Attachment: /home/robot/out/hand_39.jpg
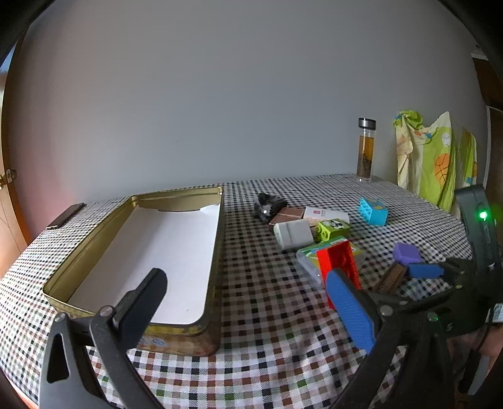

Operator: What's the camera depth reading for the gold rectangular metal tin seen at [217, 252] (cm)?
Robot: 18
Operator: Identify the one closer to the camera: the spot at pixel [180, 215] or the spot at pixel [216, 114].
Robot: spot at pixel [180, 215]
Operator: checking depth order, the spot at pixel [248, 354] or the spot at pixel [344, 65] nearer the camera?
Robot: spot at pixel [248, 354]
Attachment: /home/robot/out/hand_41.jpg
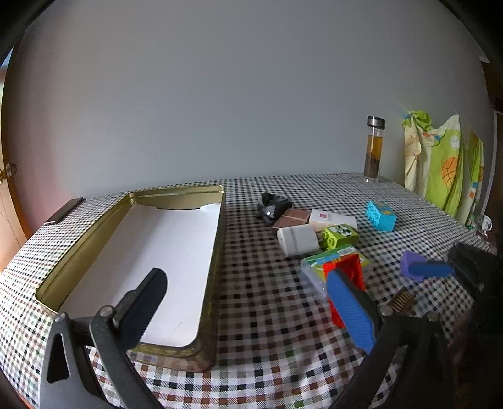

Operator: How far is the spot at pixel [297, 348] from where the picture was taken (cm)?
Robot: 13
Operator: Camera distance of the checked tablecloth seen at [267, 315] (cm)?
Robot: 16
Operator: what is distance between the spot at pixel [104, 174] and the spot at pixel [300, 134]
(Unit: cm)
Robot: 61
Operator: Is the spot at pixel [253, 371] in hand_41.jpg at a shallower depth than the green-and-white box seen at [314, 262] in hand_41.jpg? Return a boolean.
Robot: True
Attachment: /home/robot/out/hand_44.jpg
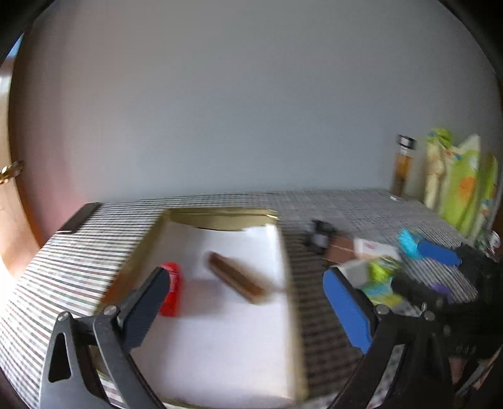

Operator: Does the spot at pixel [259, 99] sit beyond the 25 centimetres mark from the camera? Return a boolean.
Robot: True
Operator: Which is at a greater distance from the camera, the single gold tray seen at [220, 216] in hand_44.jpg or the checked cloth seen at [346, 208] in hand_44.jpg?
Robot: checked cloth
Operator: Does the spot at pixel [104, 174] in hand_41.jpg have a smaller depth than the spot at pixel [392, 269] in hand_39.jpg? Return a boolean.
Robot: False
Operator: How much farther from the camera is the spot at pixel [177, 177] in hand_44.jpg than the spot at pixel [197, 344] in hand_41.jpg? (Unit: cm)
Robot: 39
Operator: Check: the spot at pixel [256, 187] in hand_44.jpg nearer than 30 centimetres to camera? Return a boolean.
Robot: False
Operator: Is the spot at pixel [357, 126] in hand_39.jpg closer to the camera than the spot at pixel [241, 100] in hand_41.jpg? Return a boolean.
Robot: False
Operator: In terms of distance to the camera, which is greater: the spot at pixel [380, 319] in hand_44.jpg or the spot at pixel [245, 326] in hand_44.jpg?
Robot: spot at pixel [245, 326] in hand_44.jpg
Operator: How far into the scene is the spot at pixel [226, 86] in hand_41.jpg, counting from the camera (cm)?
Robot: 42
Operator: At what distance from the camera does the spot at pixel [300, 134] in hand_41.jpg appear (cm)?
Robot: 51
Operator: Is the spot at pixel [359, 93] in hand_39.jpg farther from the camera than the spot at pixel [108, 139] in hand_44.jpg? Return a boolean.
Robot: True
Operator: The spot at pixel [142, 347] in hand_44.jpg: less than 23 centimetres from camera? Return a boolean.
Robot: True
